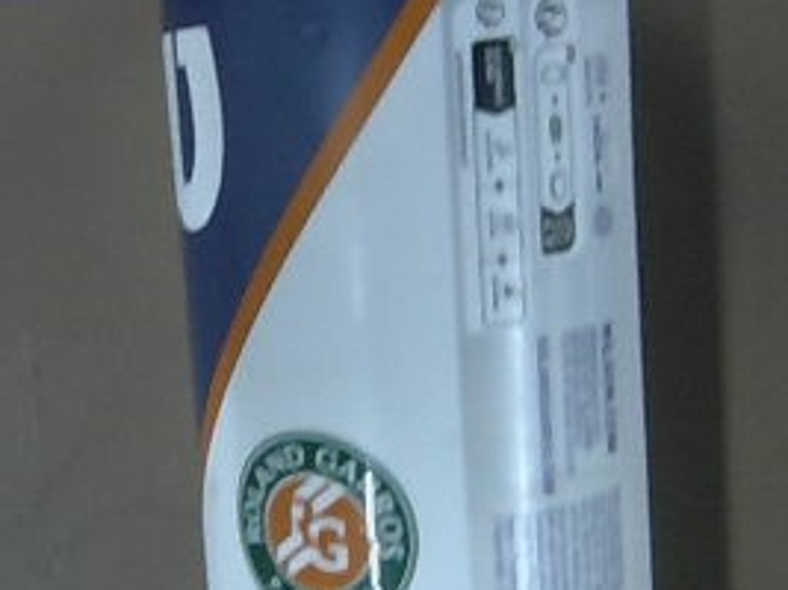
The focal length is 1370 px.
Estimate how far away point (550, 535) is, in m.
0.198
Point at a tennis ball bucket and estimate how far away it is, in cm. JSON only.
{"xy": [396, 28], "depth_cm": 18.8}
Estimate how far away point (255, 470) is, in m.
0.205
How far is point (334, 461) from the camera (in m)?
0.197
